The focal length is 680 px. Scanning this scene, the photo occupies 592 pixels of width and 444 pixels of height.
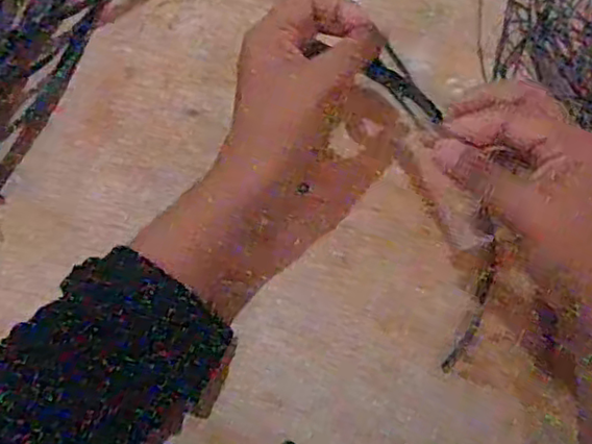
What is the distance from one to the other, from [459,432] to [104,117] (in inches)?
11.80

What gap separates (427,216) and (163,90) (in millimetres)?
196

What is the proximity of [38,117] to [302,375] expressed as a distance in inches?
9.61

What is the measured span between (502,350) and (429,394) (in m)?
0.049

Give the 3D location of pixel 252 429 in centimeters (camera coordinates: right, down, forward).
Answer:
(-2.5, 12.0, 39.4)

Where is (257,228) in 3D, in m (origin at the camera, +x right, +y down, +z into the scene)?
(-0.023, 0.004, 0.415)

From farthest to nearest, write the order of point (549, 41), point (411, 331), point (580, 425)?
point (549, 41)
point (411, 331)
point (580, 425)

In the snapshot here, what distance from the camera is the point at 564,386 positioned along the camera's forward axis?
37.3 centimetres

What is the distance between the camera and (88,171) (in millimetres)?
448

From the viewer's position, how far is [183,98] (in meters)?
0.460

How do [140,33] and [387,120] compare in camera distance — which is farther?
[140,33]

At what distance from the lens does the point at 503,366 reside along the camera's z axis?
38.6cm

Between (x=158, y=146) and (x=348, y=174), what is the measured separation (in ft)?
0.415

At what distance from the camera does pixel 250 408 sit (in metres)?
0.397

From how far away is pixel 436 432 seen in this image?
15.16 inches

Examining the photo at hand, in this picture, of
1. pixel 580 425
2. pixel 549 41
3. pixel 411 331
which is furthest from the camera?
pixel 549 41

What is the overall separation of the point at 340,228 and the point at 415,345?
0.085 m

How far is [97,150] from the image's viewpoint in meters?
0.452

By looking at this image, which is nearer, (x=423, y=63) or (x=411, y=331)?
(x=411, y=331)

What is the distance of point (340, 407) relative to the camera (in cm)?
39.7

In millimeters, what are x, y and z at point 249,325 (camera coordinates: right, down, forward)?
(-28, 62, 410)

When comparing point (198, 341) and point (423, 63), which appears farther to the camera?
point (423, 63)

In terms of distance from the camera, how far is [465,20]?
1.521 ft
